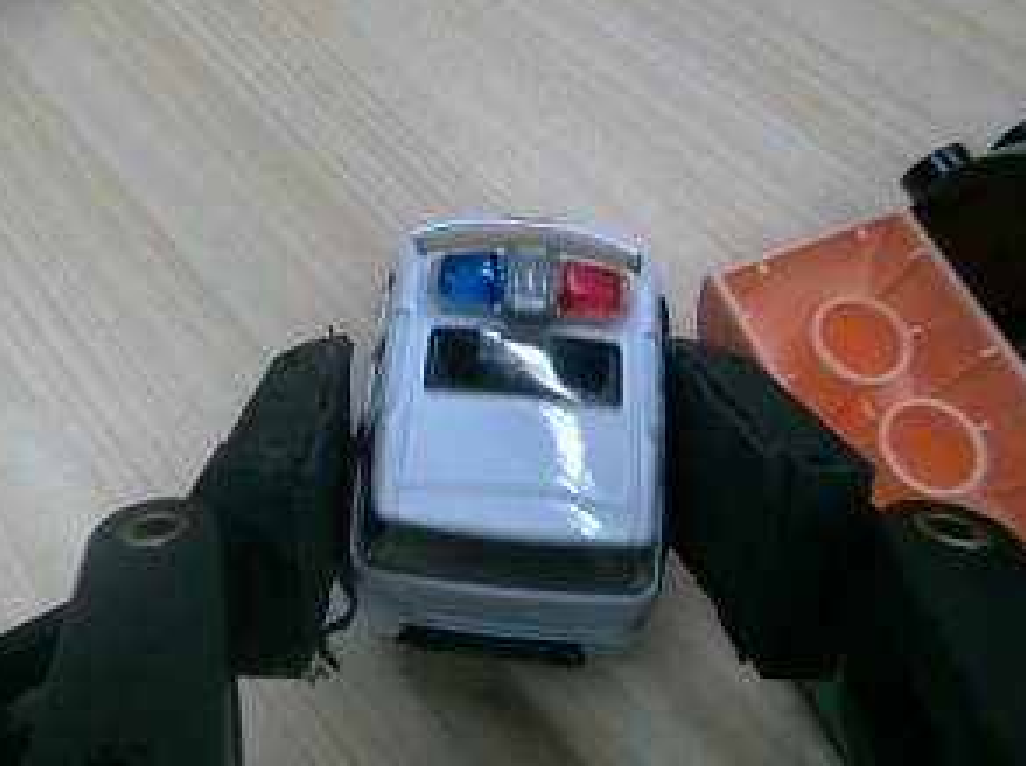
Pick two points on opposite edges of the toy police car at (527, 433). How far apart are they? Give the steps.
Actual span ~ 3.2 cm
Edge pixels: (362, 433), (660, 433)
Span in the image = 660 - 362 = 298 px
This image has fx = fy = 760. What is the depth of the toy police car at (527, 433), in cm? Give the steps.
Distance = focal length * actual span / span in the image = 760 * 3.2 / 298 = 8.2 cm
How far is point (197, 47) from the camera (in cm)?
15.6
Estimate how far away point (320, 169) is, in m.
0.143
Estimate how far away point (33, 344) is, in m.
0.129
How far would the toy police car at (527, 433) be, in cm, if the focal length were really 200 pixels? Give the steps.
Distance = focal length * actual span / span in the image = 200 * 3.2 / 298 = 2.1 cm
